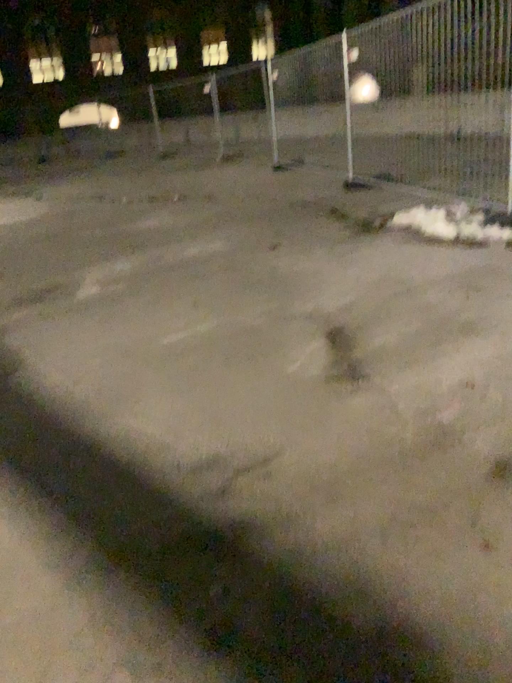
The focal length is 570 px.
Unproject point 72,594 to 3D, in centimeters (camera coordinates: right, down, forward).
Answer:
(-57, 82, 178)

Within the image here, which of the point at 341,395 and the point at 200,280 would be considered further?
the point at 200,280

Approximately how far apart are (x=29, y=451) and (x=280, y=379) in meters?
1.23

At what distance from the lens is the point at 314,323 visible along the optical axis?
3.49 meters

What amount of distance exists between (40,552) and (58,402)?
107 centimetres

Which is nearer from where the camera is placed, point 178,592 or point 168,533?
point 178,592

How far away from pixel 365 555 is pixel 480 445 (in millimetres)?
742

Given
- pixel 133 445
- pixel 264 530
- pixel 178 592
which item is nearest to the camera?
pixel 178 592

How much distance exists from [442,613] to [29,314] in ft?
12.2

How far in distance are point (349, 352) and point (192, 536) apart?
1.46m

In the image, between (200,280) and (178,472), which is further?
(200,280)

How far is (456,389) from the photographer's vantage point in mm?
2627

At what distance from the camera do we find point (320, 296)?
3.92 m

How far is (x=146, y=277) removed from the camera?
16.2 ft

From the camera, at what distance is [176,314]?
12.9 ft

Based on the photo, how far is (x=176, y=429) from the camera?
256 centimetres

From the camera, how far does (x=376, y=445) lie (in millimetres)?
2328

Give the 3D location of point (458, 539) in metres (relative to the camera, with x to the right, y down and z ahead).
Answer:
(0.66, 0.66, 1.84)

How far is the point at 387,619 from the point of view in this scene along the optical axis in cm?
160

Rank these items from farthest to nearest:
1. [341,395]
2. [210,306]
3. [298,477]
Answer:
[210,306] > [341,395] > [298,477]

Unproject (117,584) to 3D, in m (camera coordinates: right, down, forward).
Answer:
(-0.44, 0.80, 1.80)

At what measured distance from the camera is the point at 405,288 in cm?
388

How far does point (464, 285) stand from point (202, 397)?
2.04 metres
